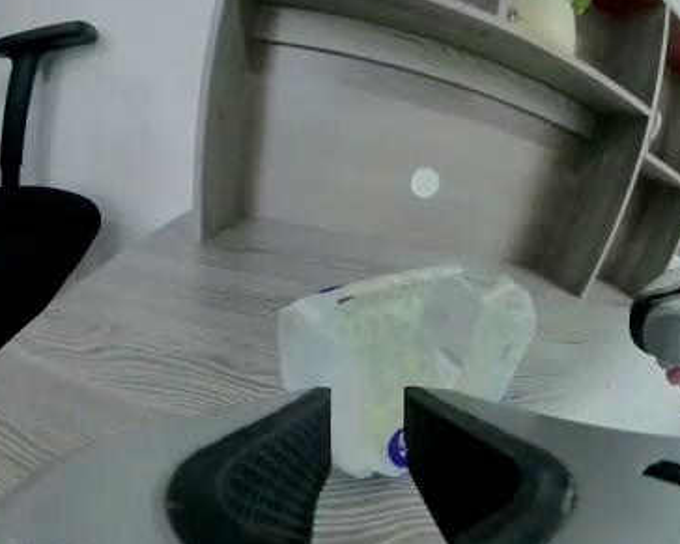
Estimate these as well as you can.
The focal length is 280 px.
Input: What's the depth to the spot at pixel x=256, y=154?
Output: 41.5 cm
Input: Tell me the distance between the camera and the shelf at x=439, y=21.
Output: 25.4 cm
Input: Is the spot at pixel x=141, y=92 less than 59 cm out from the lens? (yes/no)
Output: Yes
Input: Is the spot at pixel x=202, y=180 less than 60 cm from the camera? (yes/no)
Output: Yes
Input: Relative to the camera, is the spot at pixel x=494, y=148 farther off than the spot at pixel x=449, y=57? (yes/no)
Output: Yes
Input: Measure how far the spot at pixel x=141, y=92 and the shelf at x=439, y=21 are from each other.
Output: 45.7 cm
Input: Tell me the distance between the camera and the spot at pixel x=146, y=257.
Output: 29.3 cm
Input: How far does the spot at pixel x=510, y=393 lie from the point of view of this shot?
Output: 20.8 cm
